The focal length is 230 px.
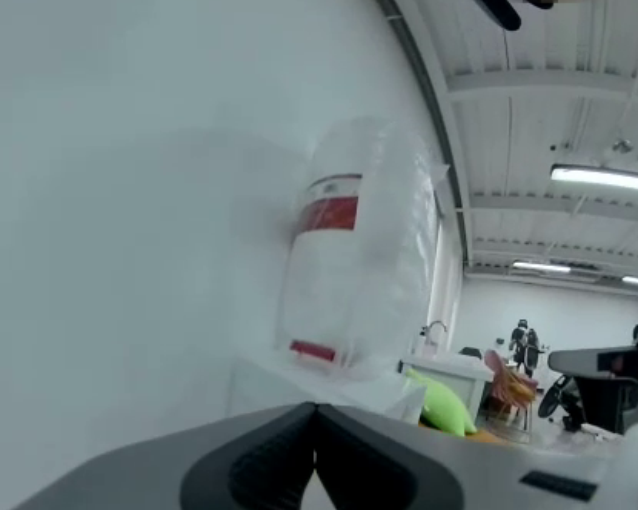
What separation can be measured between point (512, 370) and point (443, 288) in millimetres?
1398

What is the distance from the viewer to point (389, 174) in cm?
39.3

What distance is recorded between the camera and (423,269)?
41.4cm

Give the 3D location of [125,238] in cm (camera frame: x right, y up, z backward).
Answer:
(-26.3, 3.1, -26.4)

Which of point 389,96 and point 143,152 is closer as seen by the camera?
point 143,152

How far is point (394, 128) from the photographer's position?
0.431 meters

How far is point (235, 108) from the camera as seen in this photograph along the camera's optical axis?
40.5 centimetres

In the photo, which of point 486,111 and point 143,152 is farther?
point 486,111

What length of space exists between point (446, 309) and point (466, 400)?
2.643 metres

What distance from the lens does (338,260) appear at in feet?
1.172

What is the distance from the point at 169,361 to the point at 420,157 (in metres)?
0.581

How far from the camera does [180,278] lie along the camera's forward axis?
1.071 ft

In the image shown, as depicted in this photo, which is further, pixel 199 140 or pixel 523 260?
pixel 523 260

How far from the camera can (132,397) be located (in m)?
0.244

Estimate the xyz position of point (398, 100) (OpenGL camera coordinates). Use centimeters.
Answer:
(43.3, 85.8, -116.0)

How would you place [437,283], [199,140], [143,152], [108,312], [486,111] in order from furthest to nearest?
[437,283] → [486,111] → [199,140] → [143,152] → [108,312]

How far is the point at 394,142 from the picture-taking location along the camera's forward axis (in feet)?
1.382

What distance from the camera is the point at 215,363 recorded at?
36.2cm

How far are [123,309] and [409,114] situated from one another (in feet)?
5.403

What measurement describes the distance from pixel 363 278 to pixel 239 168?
0.987 feet

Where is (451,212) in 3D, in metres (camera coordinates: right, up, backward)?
(1.794, 0.619, -2.976)

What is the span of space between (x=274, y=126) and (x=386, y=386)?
1.825 ft

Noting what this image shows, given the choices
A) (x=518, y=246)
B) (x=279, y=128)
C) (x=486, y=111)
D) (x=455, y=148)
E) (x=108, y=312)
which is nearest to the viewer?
(x=108, y=312)
